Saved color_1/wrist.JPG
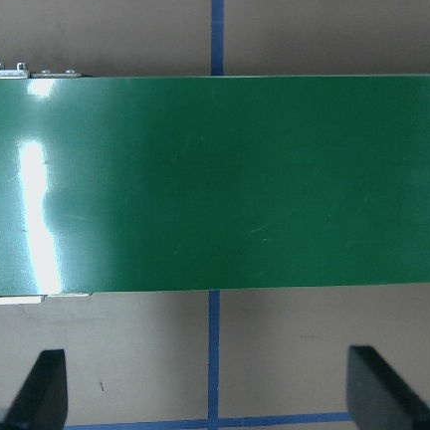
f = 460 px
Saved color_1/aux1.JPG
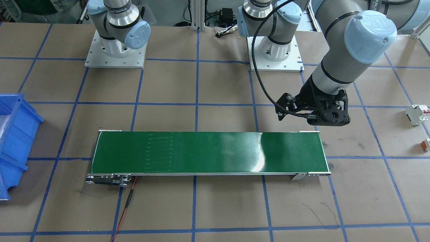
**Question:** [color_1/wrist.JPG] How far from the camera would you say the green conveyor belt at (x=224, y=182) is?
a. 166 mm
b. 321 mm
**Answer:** b

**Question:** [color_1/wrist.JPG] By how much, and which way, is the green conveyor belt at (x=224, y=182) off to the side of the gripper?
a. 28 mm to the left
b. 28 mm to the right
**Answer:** b

